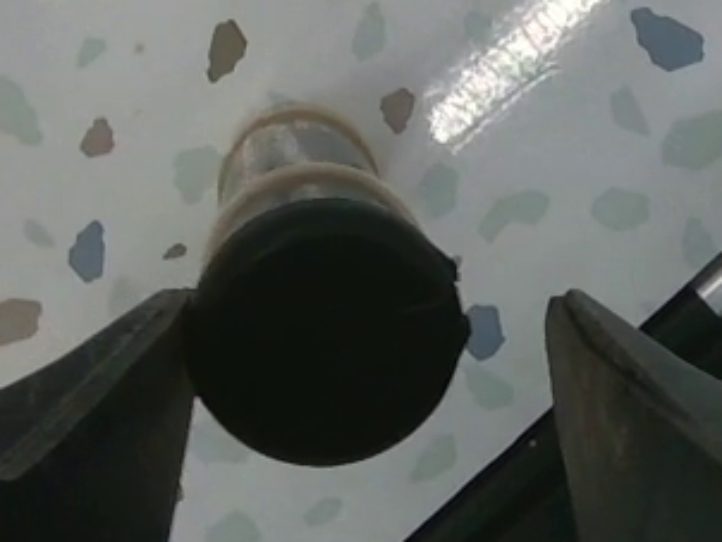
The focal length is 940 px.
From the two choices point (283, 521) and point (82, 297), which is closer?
point (82, 297)

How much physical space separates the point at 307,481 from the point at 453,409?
0.045 m

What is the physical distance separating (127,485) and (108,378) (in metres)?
0.013

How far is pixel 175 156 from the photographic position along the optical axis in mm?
233

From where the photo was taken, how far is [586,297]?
0.459ft

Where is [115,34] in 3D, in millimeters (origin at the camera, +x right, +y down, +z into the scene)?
(-59, -57, 223)

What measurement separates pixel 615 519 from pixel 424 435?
154 millimetres

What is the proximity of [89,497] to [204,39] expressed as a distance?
0.150 metres

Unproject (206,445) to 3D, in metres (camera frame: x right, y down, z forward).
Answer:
(-0.041, 0.047, 0.258)

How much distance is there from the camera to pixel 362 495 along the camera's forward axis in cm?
26.5

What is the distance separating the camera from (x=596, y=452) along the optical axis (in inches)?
4.61

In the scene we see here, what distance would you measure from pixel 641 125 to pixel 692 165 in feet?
0.059

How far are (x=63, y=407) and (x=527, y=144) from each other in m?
0.165

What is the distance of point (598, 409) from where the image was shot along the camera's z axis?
0.115 metres

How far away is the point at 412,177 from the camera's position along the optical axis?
23.8 cm

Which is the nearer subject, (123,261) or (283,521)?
(123,261)

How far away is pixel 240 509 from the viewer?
26.4 centimetres

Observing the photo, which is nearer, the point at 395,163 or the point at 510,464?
the point at 395,163

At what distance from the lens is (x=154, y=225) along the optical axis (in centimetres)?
23.8

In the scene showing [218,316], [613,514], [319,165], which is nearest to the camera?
[613,514]

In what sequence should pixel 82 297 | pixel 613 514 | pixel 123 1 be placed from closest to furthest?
pixel 613 514
pixel 123 1
pixel 82 297

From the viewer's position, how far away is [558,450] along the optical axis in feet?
0.863

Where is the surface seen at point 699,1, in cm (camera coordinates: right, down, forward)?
(8.5, -6.8, 22.9)
